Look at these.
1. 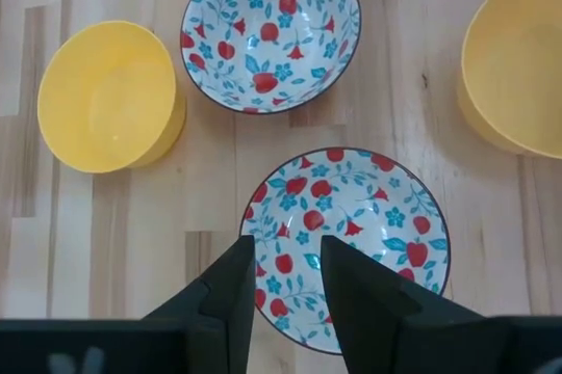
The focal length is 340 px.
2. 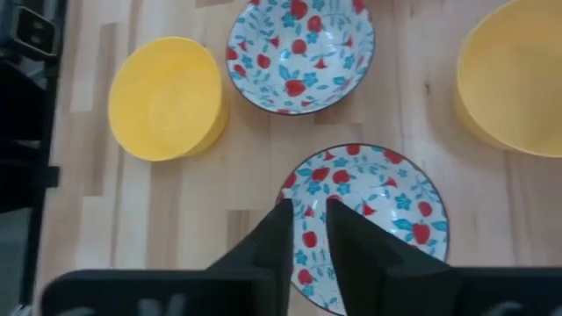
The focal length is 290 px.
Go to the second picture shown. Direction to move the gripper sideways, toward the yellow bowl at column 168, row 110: left.
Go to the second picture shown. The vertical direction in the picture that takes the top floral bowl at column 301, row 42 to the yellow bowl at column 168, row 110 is down.
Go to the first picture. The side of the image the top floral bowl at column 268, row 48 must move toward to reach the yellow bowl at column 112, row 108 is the left.
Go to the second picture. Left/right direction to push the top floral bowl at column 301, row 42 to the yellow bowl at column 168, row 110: left.
